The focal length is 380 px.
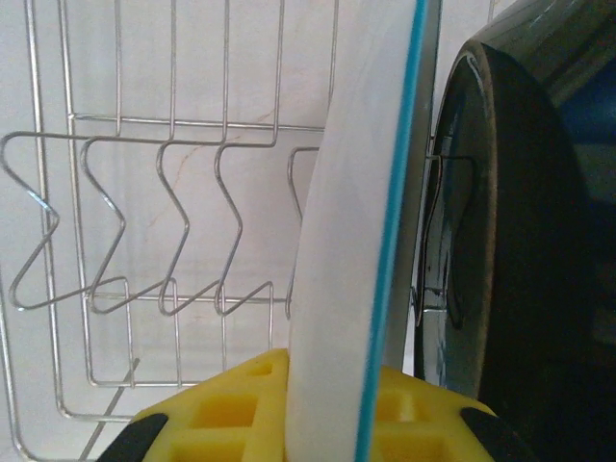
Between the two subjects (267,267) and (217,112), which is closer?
(217,112)

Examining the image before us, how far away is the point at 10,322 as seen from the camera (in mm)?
262

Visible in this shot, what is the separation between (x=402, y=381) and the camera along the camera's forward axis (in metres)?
0.07

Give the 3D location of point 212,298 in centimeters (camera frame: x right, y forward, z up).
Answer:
(-6.7, 26.2, -4.7)

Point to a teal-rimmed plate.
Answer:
(346, 242)

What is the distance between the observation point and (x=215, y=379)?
76mm

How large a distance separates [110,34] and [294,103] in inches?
4.60

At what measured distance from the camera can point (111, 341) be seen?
268 mm

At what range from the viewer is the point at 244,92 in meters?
0.23

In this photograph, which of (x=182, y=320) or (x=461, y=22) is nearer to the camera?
(x=461, y=22)

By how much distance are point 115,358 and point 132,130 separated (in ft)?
0.53

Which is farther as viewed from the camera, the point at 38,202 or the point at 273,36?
the point at 38,202

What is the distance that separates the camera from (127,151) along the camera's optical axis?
23.9cm

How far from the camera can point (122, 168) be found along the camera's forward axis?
0.790 ft

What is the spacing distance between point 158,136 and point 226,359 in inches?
6.39

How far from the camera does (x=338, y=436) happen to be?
0.178ft

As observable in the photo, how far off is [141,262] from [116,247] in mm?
19

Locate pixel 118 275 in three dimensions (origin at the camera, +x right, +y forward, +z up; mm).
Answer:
(-129, 256, -31)
